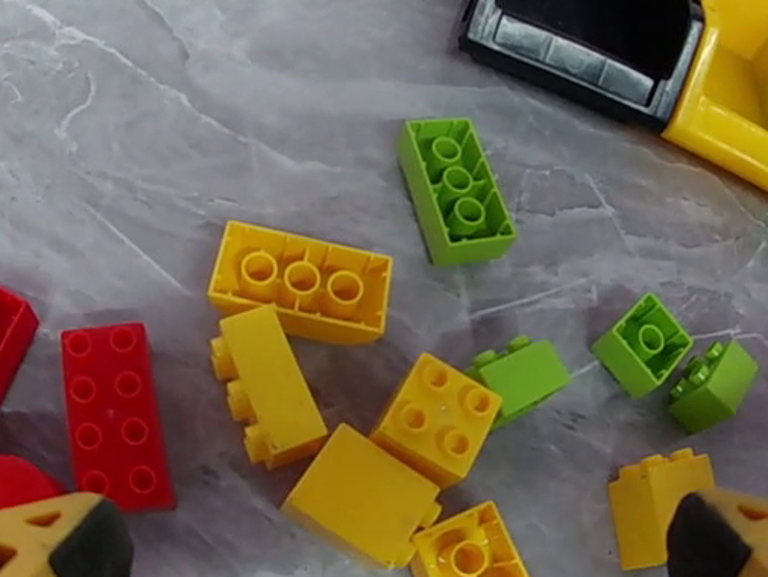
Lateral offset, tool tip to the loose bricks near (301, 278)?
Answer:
left: 40 mm
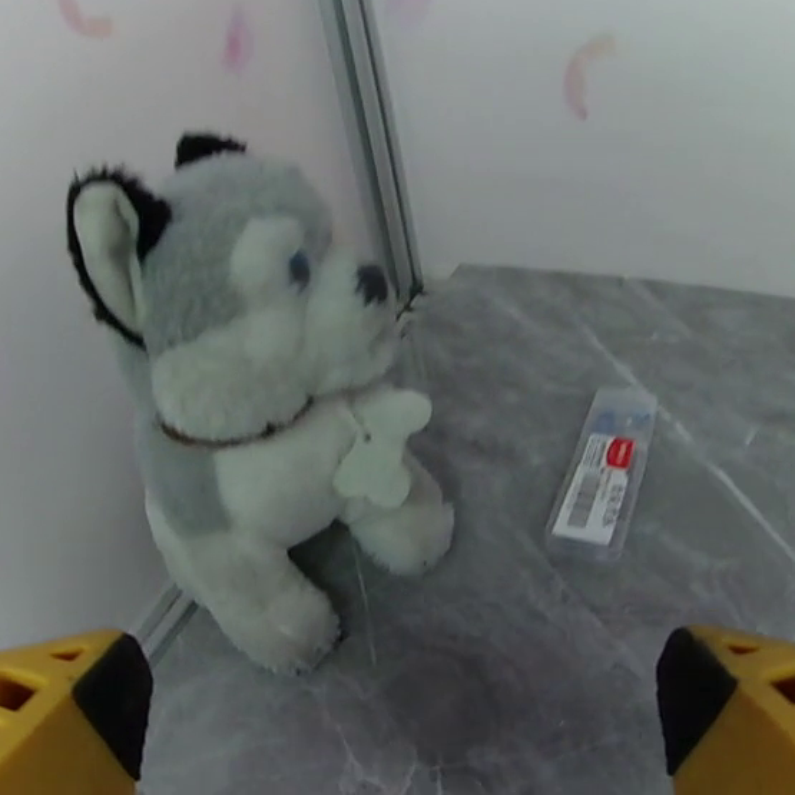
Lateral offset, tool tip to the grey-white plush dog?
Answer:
left: 55 mm
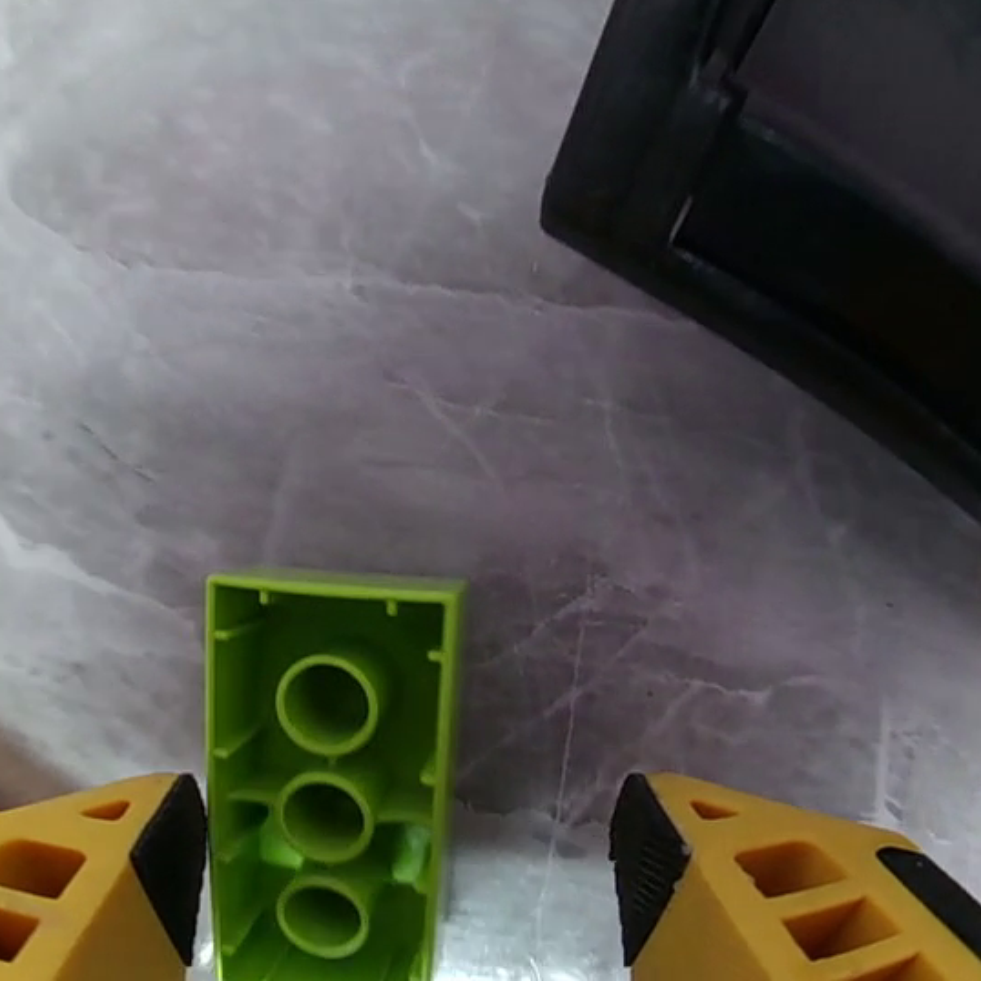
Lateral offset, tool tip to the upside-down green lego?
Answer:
left: 11 mm
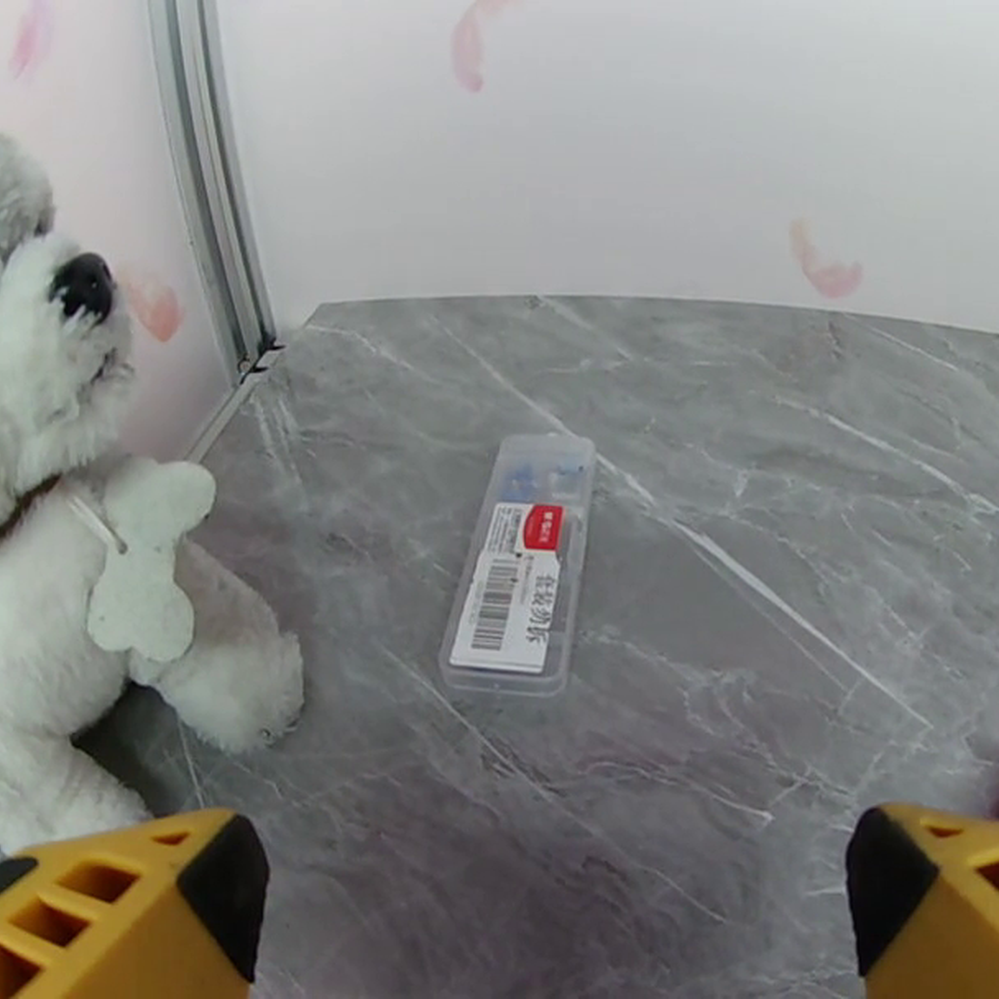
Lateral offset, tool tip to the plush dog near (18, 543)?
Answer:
left: 134 mm
